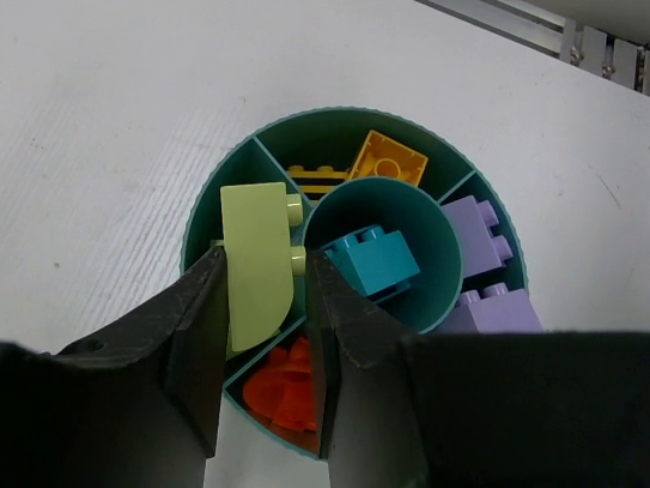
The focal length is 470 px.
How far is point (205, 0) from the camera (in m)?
0.338
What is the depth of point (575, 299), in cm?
30.8
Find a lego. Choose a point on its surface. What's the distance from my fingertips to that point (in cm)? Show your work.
Where the fingertips would meet: pixel (266, 258), depth ≈ 14.9 cm
Lego: pixel (471, 217), depth ≈ 19.5 cm
Ahead = object depth - fingertip depth = 19.5 - 14.9 = 4.6 cm
Right of the fingertips ≈ 8.4 cm
Down from the fingertips ≈ -1.2 cm
Total distance = √(ahead² + right² + down²) = √(4.6² + 8.4² + (-1.2)²) = 9.7 cm
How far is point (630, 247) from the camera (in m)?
0.327
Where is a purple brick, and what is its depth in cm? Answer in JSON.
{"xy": [503, 311], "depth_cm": 18.2}
